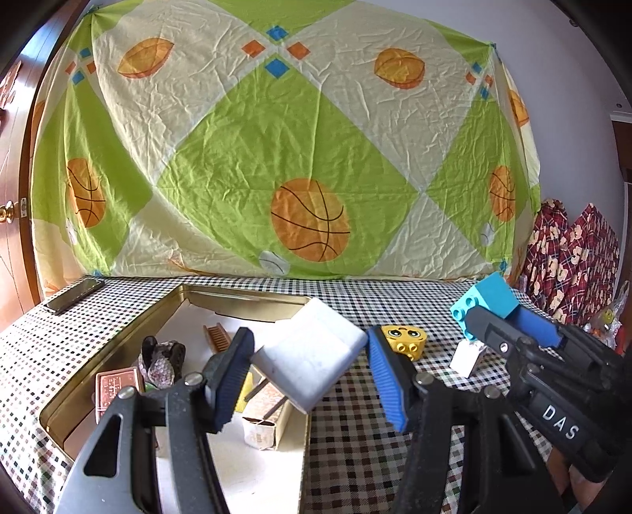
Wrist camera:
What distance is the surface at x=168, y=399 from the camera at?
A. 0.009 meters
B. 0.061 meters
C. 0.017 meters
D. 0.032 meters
B
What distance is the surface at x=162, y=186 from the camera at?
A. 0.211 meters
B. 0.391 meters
B
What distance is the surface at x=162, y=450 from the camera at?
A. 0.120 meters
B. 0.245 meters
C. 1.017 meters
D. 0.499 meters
A
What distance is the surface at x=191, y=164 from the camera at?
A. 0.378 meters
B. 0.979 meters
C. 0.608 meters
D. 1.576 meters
A
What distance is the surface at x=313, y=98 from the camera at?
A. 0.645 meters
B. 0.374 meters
B
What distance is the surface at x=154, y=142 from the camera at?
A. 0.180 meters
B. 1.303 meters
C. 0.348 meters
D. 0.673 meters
C
